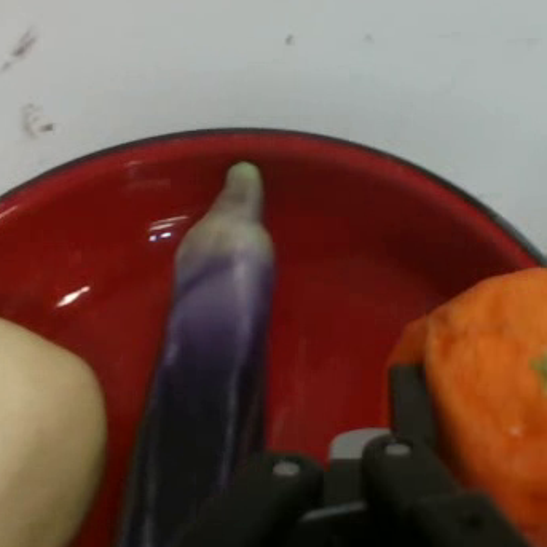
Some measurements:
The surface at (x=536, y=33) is 0.0 centimeters above the table.
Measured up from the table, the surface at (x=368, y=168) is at 3.5 centimeters.
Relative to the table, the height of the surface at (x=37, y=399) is 5.3 centimeters.
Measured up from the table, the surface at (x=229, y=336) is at 3.3 centimeters.
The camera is 28.5 centimeters above the table.
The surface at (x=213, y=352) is 3.4 centimeters above the table.
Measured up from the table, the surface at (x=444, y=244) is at 2.6 centimeters.
